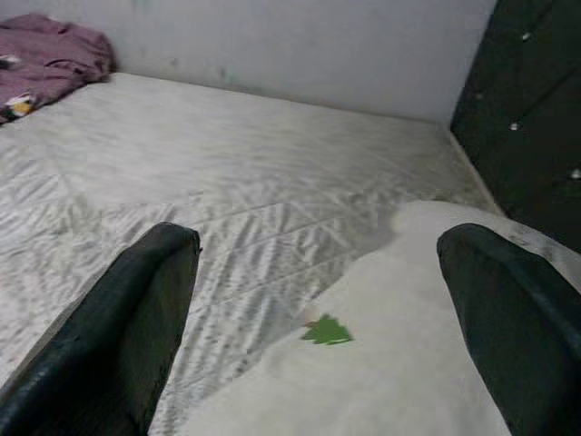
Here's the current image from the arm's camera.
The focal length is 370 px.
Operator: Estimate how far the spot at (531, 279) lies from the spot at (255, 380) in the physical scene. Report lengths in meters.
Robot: 0.298 meters
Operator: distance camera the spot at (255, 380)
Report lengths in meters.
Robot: 0.325 meters
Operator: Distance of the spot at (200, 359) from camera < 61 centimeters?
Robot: yes
